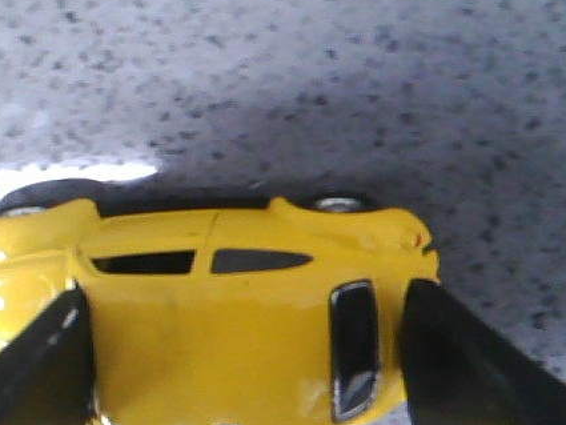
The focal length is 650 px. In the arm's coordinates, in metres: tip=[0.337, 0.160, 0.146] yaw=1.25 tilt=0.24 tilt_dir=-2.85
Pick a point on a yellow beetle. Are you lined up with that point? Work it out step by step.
Yellow beetle: pixel (244, 324)
Going straight down, the gripper lands at: (261, 336)
Offset right in the picture ≈ -0.002 m
Offset up in the picture ≈ 0.003 m
Picture right, in the arm's axes = (cos(yaw), sin(yaw)) = (cos(1.25), sin(1.25)) = (0.315, 0.949)
Picture up, in the arm's axes = (-sin(yaw), cos(yaw)) = (-0.949, 0.315)
Move = offset right * picture right + offset up * picture up = -0.002 * (0.315, 0.949) + 0.003 * (-0.949, 0.315) = (-0.003, -0.001) m
Target = tip + move = (0.337, 0.160) + (-0.003, -0.001) = (0.334, 0.159) m
Distance to move = sqrt((-0.003)^2 + (-0.001)^2) = 0.003 m
Lined up (within 0.02 m)? 0.003 < 0.02, so yes
